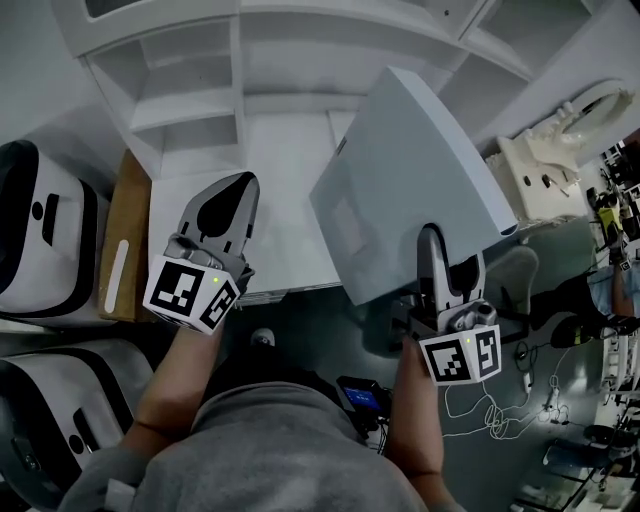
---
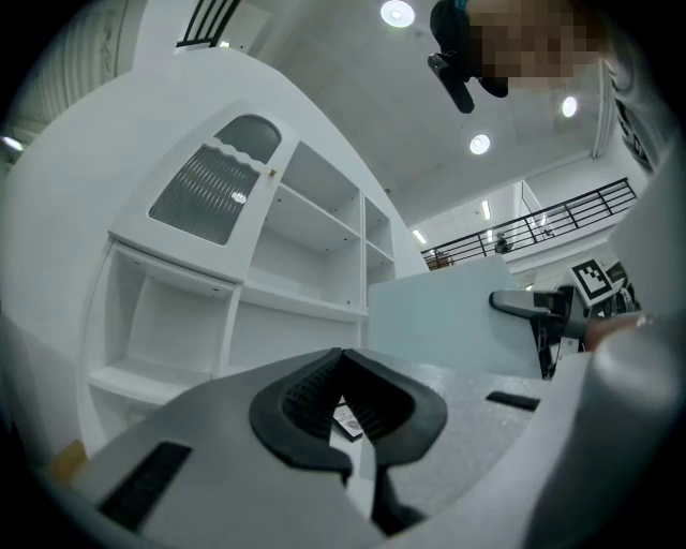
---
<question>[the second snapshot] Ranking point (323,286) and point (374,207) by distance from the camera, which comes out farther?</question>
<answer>Point (374,207).</answer>
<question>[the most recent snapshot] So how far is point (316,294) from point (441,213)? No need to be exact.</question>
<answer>6492 mm.</answer>
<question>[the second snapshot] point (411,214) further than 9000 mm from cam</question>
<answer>No.</answer>
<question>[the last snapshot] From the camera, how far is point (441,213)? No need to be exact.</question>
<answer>5392 mm.</answer>
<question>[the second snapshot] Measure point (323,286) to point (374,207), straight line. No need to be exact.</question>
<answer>538 mm.</answer>
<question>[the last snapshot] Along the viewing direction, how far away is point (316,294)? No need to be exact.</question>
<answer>737 mm.</answer>
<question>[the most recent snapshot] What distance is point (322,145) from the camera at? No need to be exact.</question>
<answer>1142 mm.</answer>
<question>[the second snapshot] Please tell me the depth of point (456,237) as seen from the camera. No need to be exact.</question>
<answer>5817 mm.</answer>
